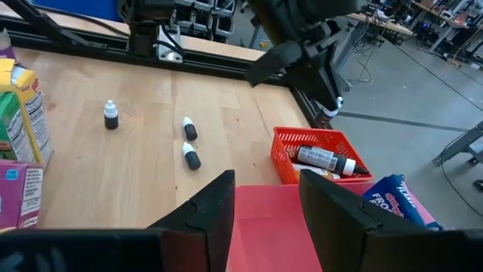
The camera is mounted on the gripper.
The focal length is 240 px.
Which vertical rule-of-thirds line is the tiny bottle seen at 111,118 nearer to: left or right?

left

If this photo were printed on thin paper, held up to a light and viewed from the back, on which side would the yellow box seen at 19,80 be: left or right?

right

